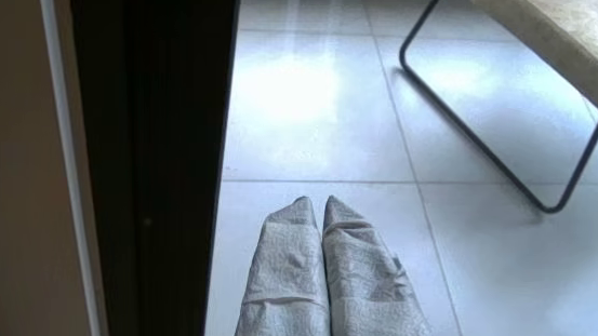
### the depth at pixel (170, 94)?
593 millimetres

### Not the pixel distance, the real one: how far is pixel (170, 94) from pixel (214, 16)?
79 millimetres

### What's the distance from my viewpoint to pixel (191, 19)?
548 millimetres

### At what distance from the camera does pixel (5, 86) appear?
398 millimetres

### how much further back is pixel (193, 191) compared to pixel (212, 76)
99 millimetres

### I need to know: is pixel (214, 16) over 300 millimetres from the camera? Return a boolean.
true

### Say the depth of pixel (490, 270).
1248 millimetres

